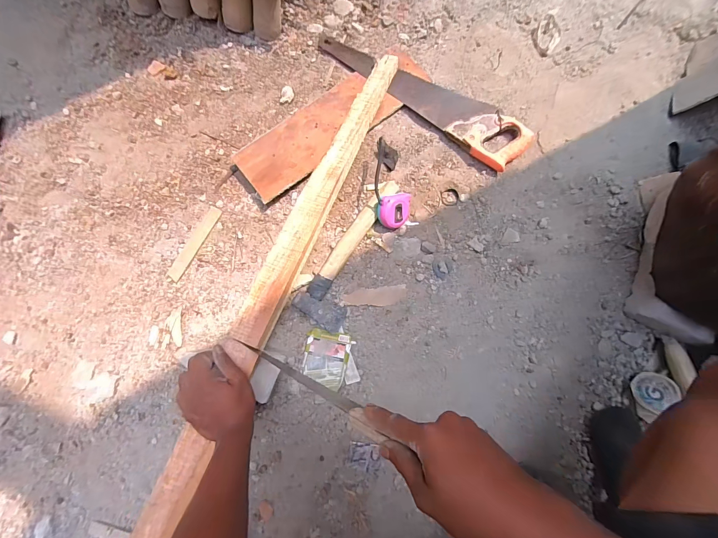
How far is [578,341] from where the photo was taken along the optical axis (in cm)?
61.3

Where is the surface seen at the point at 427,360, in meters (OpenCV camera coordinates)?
(0.132, 0.177, 0.602)

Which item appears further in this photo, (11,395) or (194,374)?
(11,395)

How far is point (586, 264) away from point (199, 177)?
2.707 feet

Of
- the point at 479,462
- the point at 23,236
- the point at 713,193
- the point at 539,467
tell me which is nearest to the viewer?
the point at 479,462

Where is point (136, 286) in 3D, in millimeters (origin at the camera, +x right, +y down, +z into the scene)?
(-449, 35, 630)

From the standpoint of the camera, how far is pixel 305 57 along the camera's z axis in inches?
27.99

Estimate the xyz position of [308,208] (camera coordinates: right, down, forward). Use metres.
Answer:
(-0.092, -0.109, 0.564)

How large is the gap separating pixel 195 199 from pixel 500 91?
0.72m

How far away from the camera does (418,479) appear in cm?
25.7

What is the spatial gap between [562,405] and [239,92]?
3.049 ft

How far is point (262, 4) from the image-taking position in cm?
66.4

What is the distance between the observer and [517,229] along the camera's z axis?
2.151 feet

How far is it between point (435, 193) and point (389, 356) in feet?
1.16

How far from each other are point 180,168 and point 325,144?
0.32 metres

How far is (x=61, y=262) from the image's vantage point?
0.64 meters

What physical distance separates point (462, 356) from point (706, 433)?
1.096ft

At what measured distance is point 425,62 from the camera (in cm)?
72.3

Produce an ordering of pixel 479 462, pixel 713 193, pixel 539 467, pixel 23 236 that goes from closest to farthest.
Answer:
1. pixel 479 462
2. pixel 713 193
3. pixel 539 467
4. pixel 23 236

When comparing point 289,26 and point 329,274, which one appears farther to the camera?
point 289,26

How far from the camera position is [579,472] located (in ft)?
1.85

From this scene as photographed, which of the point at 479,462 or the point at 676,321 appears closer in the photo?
the point at 479,462

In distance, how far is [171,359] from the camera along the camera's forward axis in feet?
1.94
